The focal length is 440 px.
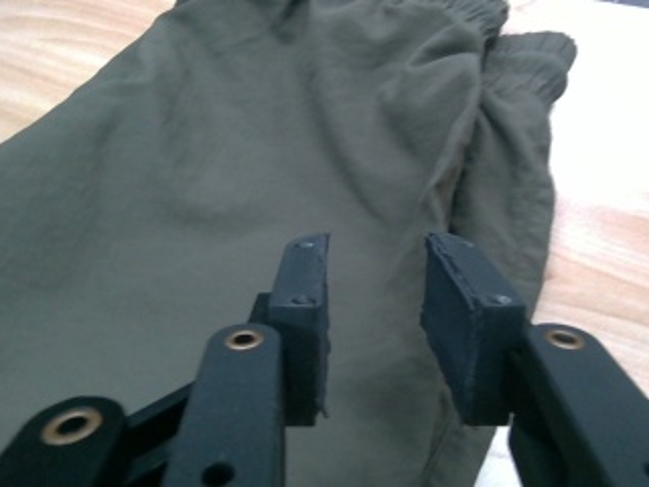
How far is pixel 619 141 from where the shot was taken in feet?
0.643

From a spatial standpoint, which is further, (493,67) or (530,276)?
(493,67)

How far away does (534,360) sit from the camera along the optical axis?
6.6cm

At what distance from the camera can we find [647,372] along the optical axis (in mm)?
145

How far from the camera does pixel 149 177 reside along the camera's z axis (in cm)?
22.1

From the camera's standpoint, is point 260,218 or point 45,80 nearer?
point 260,218

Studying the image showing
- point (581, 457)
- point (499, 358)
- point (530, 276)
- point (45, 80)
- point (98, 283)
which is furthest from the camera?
point (45, 80)

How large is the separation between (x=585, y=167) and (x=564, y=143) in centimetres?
1.6

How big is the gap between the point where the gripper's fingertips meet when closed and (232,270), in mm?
101

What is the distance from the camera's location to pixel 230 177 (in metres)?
0.220

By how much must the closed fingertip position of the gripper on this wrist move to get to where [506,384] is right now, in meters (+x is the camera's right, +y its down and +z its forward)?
(0.017, 0.018, -0.039)

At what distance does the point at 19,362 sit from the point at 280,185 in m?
0.134

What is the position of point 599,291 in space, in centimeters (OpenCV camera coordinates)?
(10.4, 1.8, 16.2)

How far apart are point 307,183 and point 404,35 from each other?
98 mm

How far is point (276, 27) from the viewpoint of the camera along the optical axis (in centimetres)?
26.0

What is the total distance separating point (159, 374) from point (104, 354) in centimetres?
2.8

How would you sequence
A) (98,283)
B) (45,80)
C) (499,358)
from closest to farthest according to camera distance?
(499,358)
(98,283)
(45,80)

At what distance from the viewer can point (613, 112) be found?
205 millimetres

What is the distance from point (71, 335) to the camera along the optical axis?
19.2 cm

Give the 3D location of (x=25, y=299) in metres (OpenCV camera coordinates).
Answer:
(-0.132, 0.025, 0.199)

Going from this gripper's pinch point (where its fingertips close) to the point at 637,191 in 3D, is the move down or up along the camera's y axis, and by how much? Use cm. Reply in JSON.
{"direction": "up", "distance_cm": 2.8}

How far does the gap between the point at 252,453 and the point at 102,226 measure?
0.629 ft

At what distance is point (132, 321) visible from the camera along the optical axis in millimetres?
192

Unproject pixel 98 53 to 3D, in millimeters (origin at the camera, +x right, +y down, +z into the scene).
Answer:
(-144, -121, 286)

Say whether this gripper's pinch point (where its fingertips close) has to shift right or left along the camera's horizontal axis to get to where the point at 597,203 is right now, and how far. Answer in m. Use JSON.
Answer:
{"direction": "right", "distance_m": 0.102}

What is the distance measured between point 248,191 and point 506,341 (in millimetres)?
163

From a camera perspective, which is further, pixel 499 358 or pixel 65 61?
pixel 65 61
